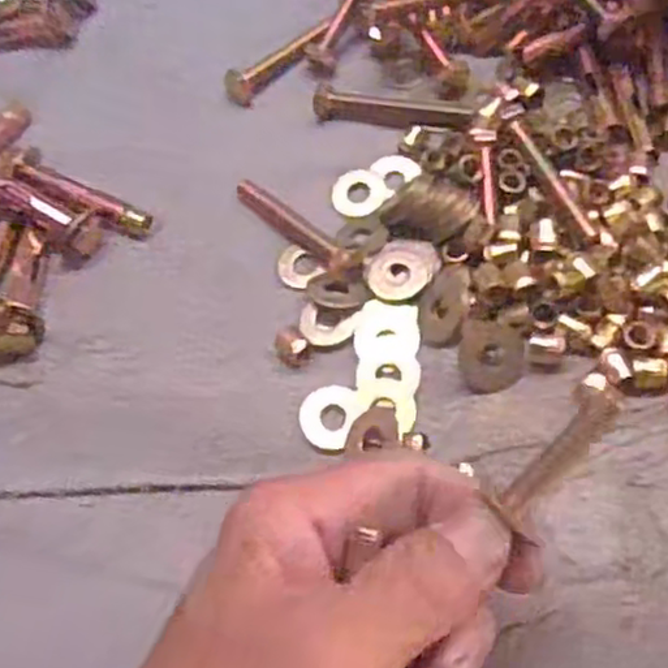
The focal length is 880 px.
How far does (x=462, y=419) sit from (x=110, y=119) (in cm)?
20.4

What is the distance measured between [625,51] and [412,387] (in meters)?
0.16

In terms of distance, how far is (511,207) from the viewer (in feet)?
0.99

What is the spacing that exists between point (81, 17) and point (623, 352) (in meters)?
0.28

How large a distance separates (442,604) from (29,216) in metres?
0.21

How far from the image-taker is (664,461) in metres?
0.26

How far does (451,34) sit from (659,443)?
7.49 inches

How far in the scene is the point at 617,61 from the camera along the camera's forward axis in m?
0.33

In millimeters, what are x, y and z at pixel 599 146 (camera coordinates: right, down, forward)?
(97, -68, 310)

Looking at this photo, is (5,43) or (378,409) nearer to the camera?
(378,409)

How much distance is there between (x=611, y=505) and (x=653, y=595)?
27mm

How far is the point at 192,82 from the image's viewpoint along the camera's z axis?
38.4 centimetres

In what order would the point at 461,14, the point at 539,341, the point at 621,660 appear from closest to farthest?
the point at 621,660 < the point at 539,341 < the point at 461,14

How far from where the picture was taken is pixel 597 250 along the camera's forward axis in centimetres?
28.2

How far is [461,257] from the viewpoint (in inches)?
11.62

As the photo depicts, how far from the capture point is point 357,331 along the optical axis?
29.4 centimetres

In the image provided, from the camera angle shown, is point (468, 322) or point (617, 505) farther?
point (468, 322)

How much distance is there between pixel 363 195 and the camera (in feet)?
1.07

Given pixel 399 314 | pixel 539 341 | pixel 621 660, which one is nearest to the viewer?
pixel 621 660

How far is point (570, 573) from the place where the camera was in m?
0.25

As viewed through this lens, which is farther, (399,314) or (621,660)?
(399,314)

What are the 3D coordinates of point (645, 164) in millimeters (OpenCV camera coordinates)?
(112, -61, 304)

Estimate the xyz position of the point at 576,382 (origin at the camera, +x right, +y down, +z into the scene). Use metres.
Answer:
(0.075, 0.015, 0.270)
